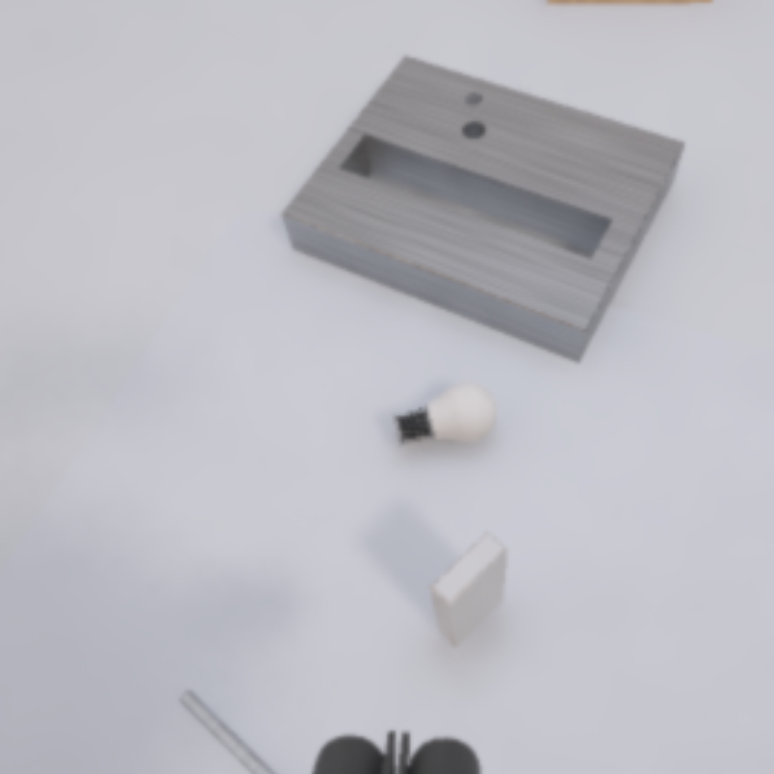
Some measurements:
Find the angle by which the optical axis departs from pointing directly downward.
Approx. 32°
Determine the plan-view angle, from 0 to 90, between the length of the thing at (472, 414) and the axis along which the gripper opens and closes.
Approx. 16°
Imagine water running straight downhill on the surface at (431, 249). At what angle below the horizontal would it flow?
Approx. 0°
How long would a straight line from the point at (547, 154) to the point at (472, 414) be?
Approx. 11.9 cm
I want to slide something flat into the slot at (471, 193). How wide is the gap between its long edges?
Approx. 2.1 cm
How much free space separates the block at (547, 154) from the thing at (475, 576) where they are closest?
Approx. 9.1 cm
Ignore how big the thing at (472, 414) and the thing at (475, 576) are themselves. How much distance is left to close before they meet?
Approx. 4.8 cm
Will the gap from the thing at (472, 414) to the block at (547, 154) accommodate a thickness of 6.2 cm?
Nope
